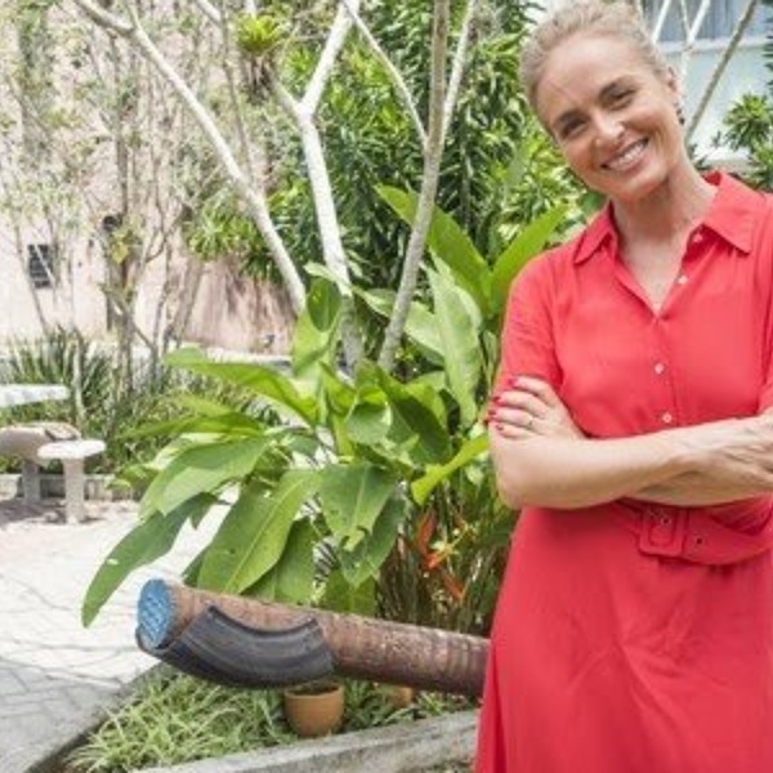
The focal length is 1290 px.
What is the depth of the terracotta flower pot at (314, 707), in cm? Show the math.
Edges: (284, 710), (345, 710)
Real size ≈ 20.4 cm
Apparent size = 345 - 284 = 61 px
Distance from the camera = focal length × real size / apparent size = 1290 × 20.4 / 61 = 431.4 cm
